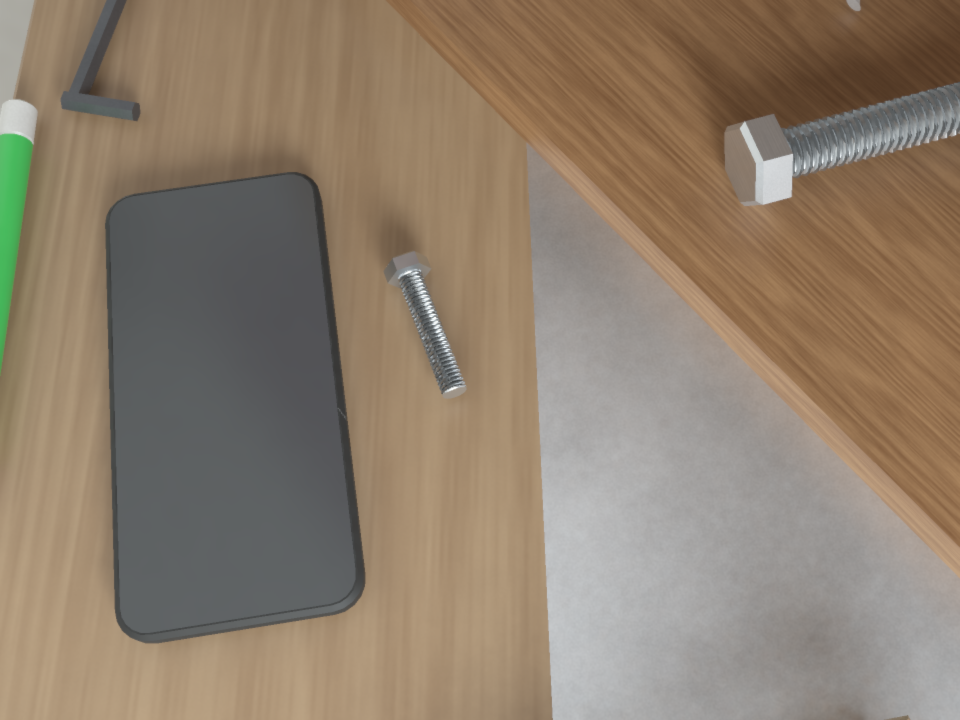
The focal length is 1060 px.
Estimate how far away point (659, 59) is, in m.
0.350
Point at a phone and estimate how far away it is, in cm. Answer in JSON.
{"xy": [227, 412], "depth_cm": 31.1}
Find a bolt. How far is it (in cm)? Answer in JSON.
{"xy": [426, 319], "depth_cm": 31.9}
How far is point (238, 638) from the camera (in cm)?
29.4
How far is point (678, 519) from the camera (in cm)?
30.5
